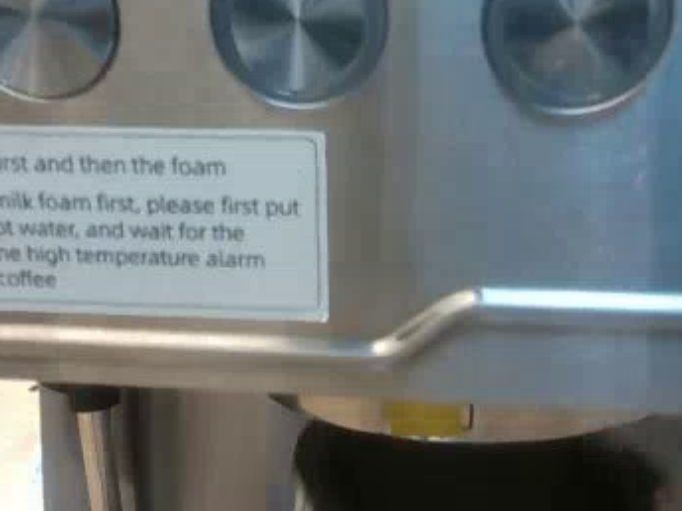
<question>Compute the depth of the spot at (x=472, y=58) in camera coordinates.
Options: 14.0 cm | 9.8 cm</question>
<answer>14.0 cm</answer>
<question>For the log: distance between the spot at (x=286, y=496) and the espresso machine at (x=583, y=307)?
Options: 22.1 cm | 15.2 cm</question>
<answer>15.2 cm</answer>
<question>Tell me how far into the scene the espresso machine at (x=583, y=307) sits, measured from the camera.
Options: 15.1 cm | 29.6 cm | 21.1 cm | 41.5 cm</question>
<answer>15.1 cm</answer>
